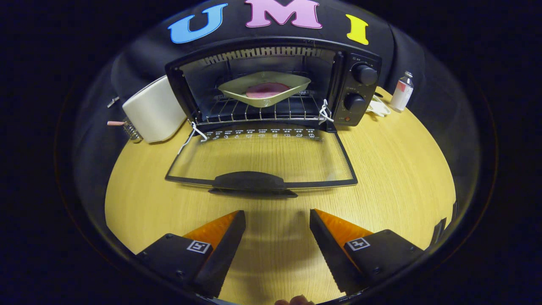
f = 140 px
Prompt: At what distance from the camera does the black toaster oven at <360, 91> appear, in centimetres? Just the number.
Response: 16.5

Prompt: Work out how far the dark handle at <250, 181> is from the camera's viewpoint. Measure in centimetres. Just the number.
Response: 15.8

Prompt: Please report the distance between the lens and point <276, 218>. Measure in centimetres. Just the number.
Response: 16.4

Prompt: Depth estimate for point <365, 220>, please. Measure in centimetres. Just the number.
Response: 14.5

Prompt: What is the distance between the camera and point <212, 189>, in centimetres? Just the number.
Response: 19.5

Prompt: depth from camera for point <230, 192>
Measure in centimetres. Just the number.
Response: 19.1

Prompt: Say the depth of point <249, 174>. Measure in centimetres. Just the number.
Response: 16.3

